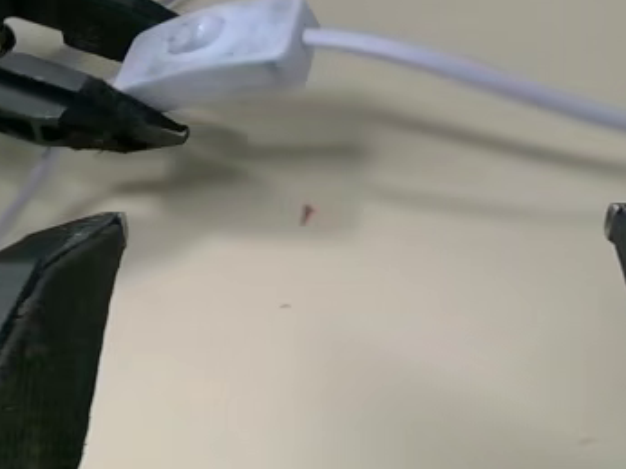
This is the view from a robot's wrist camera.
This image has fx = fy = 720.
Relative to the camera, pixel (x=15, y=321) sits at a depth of 6.9 centimeters.
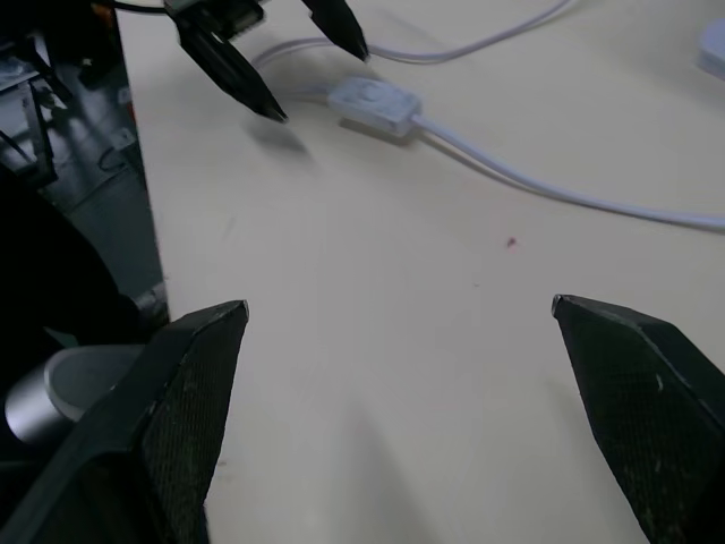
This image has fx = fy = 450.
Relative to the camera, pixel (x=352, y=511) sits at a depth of 15.6 centimeters.
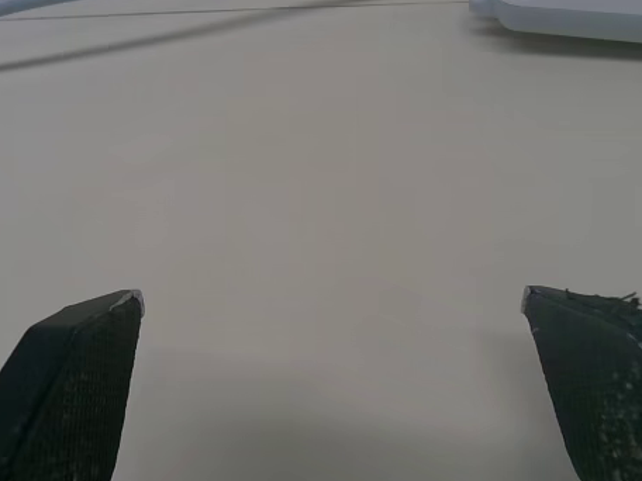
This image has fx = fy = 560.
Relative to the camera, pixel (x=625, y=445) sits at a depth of 7.3 centimeters.
